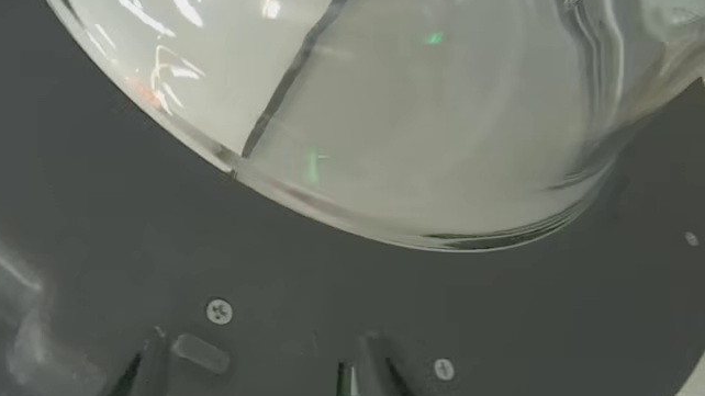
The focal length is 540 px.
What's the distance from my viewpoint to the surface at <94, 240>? The surface at <94, 240> sits about 4.8 inches away.
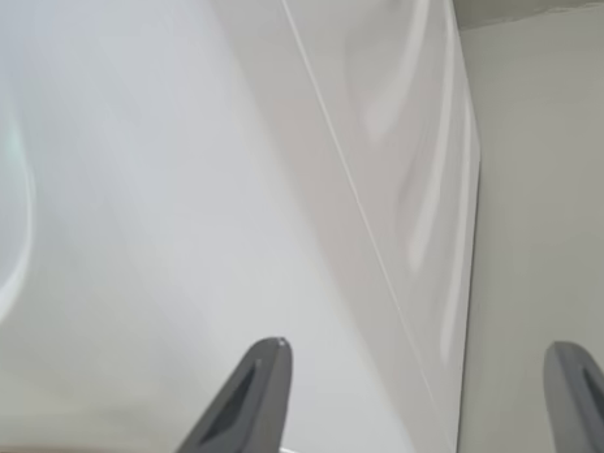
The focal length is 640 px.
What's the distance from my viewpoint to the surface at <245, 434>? The surface at <245, 434> sits about 3.3 inches away.
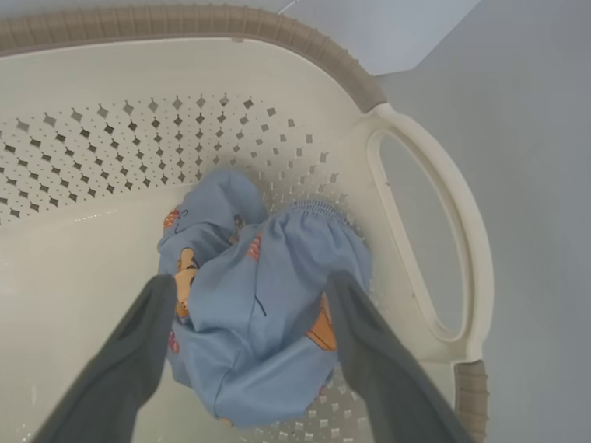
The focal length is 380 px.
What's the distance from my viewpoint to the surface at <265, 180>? The surface at <265, 180> sits about 9.3 inches away.
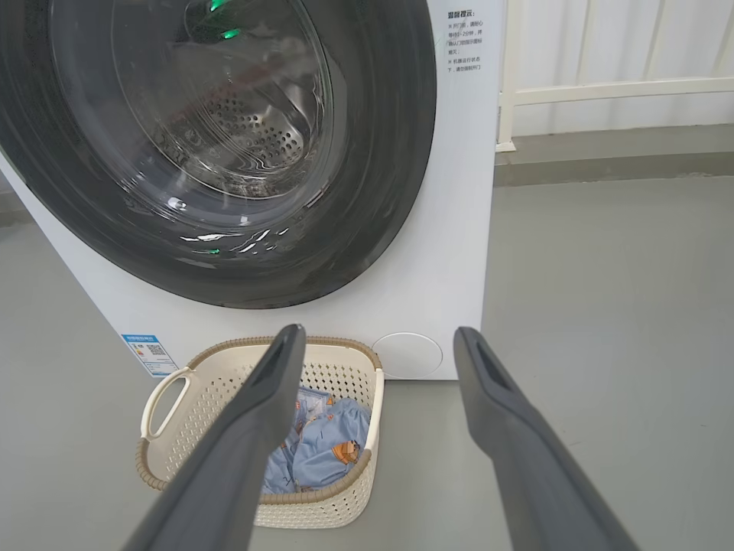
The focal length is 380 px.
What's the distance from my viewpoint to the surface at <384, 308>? The surface at <384, 308> sits about 20.0 inches away.
